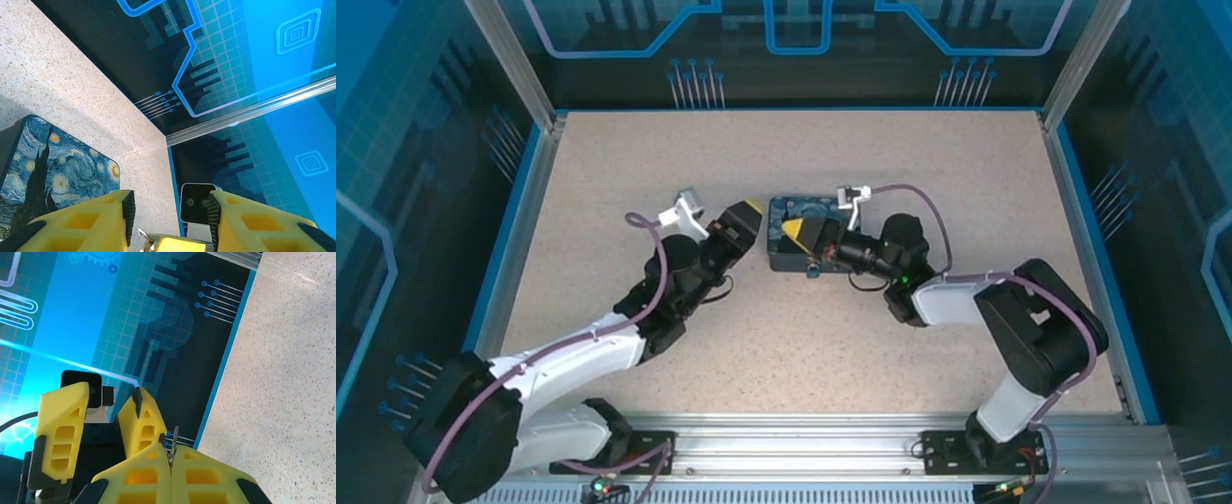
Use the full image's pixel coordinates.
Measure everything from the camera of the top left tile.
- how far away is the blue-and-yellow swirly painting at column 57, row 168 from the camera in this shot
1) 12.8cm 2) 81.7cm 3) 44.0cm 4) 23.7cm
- 4
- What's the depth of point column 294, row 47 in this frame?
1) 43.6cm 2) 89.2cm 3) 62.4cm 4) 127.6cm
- 3
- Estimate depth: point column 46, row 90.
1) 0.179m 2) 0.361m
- 2
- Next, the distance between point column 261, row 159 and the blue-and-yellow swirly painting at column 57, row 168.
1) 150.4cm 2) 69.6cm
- 2
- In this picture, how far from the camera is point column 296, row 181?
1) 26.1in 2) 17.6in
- 1
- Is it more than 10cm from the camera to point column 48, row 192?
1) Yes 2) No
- 1
